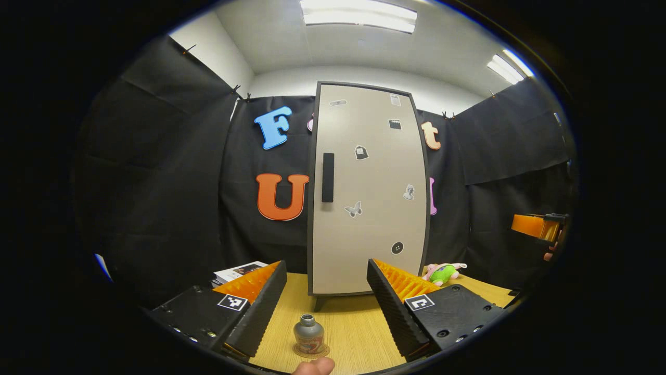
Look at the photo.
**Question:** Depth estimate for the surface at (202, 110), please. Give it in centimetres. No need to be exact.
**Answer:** 62

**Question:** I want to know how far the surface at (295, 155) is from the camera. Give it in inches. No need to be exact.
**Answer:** 36

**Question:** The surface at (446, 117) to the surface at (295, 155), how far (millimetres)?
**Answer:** 1288

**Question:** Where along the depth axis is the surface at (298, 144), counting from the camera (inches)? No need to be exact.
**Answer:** 37

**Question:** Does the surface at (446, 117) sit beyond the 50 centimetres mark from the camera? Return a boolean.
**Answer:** true

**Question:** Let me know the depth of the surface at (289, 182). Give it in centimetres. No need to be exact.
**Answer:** 87

